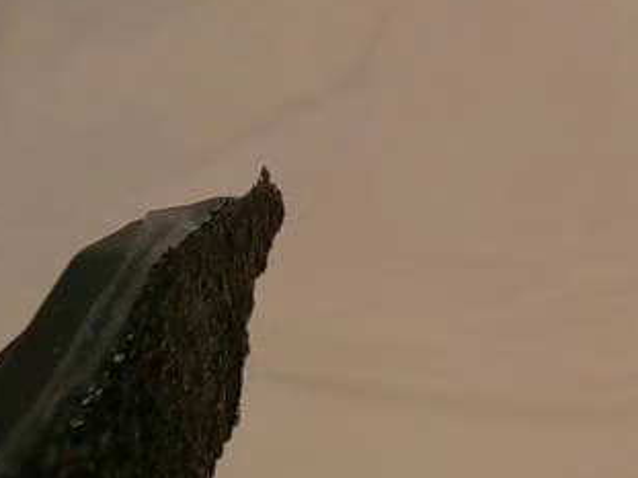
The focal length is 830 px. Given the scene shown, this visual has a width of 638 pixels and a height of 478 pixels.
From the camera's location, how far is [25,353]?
72 millimetres

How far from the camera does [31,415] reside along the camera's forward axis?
6.6cm

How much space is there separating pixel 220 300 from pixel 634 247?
41.9 cm

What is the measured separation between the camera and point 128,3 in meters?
0.807

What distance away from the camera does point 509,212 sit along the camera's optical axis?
509 millimetres

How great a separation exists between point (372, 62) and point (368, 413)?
0.312 meters

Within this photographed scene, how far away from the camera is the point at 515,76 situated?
59.5 cm

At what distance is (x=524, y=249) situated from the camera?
488 millimetres

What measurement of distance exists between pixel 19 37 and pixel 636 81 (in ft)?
1.860

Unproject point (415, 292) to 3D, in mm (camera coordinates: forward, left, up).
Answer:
(488, -57, -31)

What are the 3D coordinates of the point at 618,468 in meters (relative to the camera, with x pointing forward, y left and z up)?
(0.387, -0.140, -0.108)

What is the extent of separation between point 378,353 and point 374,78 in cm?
25.3

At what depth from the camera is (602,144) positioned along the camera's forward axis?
52.6cm

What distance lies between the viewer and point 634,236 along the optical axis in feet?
1.546

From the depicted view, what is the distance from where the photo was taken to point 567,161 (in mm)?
525

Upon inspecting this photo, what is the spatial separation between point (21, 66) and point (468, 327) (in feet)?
1.667

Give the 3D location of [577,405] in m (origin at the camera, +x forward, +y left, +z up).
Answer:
(0.414, -0.130, -0.084)
